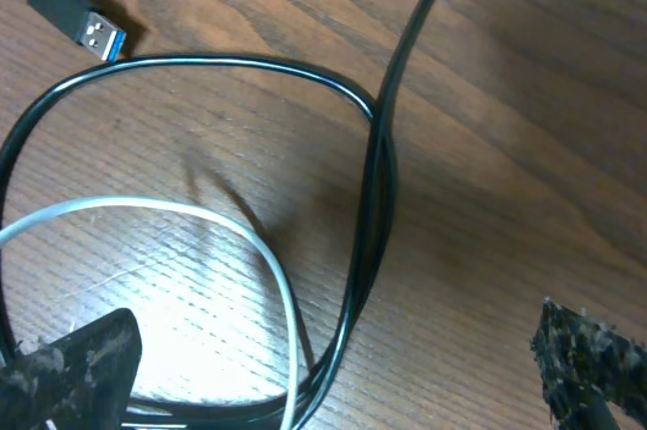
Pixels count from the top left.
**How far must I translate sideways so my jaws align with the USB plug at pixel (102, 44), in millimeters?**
left: 79

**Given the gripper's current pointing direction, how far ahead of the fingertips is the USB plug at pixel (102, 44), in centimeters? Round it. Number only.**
7

